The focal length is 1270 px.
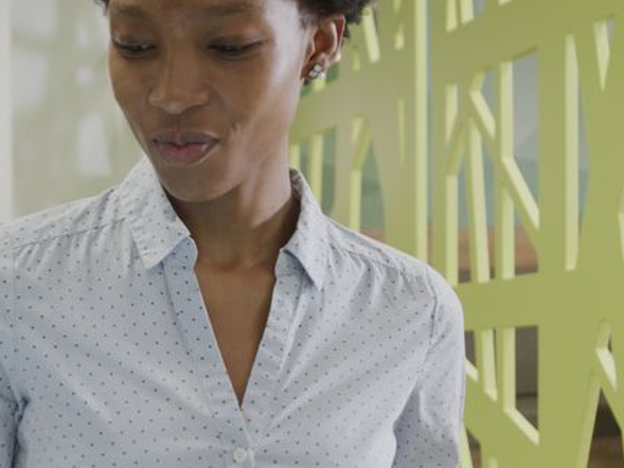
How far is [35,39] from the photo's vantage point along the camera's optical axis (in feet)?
13.6

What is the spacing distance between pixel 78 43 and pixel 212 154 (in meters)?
3.09

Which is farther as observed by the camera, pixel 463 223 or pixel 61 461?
pixel 463 223

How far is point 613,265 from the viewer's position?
1.66 metres

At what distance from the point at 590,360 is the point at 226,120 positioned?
0.75 meters

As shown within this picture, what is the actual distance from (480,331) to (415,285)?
861 millimetres

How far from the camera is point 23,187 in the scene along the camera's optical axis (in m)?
4.10

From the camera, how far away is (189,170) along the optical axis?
120cm

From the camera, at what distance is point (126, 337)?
1.18 metres

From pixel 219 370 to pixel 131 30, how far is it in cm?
33

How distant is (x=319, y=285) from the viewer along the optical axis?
4.12 feet

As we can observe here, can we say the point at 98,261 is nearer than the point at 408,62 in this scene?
Yes

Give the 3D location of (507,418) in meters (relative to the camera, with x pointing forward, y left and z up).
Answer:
(2.02, -0.31, -0.29)

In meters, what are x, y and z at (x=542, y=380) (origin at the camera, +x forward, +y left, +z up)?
(1.85, -0.33, -0.21)

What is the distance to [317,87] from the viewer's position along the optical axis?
2.87m

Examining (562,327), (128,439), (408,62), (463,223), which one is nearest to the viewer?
(128,439)

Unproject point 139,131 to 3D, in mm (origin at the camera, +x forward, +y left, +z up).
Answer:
(1208, 165, 98)

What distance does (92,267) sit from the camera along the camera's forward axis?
121cm

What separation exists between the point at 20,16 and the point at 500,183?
8.38 ft

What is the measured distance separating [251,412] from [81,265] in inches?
8.5

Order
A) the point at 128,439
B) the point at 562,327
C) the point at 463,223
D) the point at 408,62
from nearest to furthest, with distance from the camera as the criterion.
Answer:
the point at 128,439 → the point at 562,327 → the point at 408,62 → the point at 463,223

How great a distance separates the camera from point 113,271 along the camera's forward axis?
1211 millimetres
